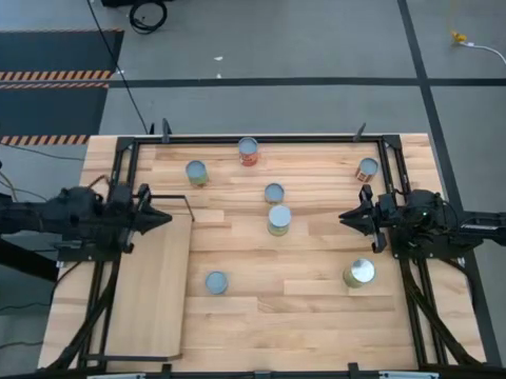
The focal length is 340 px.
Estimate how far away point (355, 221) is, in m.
0.859
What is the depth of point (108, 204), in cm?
78.4
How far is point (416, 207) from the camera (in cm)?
79.1
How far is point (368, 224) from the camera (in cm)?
84.2
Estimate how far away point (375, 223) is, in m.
0.850
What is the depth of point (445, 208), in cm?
86.1
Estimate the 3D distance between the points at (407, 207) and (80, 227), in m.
0.854
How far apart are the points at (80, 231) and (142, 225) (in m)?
0.248
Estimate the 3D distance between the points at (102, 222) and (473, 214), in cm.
91.7
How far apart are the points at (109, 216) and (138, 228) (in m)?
0.071
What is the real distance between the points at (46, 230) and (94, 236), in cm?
12.6
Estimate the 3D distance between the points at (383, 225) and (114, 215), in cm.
65.4
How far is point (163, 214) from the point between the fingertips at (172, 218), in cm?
2.2
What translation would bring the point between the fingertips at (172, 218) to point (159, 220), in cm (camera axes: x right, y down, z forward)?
-2.6, 0.4, -1.3
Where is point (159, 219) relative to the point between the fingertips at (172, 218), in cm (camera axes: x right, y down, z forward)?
-2.6, 0.1, -1.5
